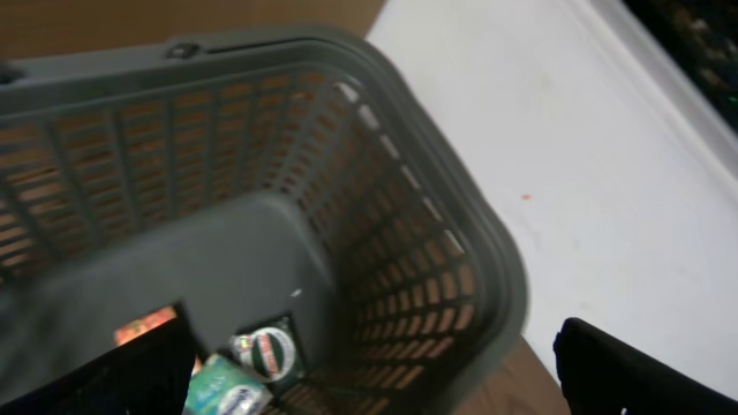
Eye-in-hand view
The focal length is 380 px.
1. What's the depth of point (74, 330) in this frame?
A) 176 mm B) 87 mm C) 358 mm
C)
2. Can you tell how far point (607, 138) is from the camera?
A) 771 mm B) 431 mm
B)
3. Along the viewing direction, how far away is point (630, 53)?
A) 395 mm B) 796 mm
A)
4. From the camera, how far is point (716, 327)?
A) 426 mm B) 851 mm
A)
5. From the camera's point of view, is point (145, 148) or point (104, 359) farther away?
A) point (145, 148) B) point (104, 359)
A)
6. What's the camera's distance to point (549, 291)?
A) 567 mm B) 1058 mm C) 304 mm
A)
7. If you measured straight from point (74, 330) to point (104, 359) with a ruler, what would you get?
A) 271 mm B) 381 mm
B)
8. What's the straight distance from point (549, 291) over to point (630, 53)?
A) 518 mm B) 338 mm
B)
